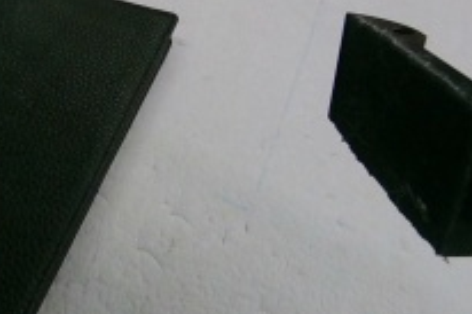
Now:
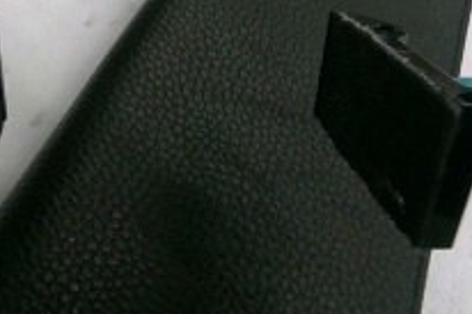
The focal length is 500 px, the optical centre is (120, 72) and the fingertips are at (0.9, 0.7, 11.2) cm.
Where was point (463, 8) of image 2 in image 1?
[168, 27]
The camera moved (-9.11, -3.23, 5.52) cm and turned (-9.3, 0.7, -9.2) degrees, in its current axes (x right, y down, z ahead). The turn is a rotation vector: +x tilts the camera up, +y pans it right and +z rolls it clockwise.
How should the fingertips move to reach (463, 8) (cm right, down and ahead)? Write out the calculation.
In image 1: (168, 27)
Lens distortion: small
With the camera's turn undone = (168, 27) rotated by (9.3, -0.7, 9.2) degrees = (176, -48)
Parallax in x = 176 - 463 = -287 px
Pixels from centre = 176 - 120 = 56 px
Depth = (focal length * move right - pixels from centre * move ahead) / parallax = (500 * (-9.11) - 56 * 5.52) / (-287) = (-4555 - 309.12) / (-287) = -4864.12 / (-287) = 16.9 cm
Right of the camera = (x - centre x) * depth / focal length = (463 - 120) * 16.9 / 500 = 11.6 cm
Down from the camera = (y - centre y) * depth / focal length = (8 - 72) * 16.9 / 500 = -2.2 cm
Offset = (right, down, depth) - fingertips = (11.6, -2.2, 16.9) - (0.9, 0.7, 11.2) = (10.7, -2.9, 5.7) cm
Between the fingers? no
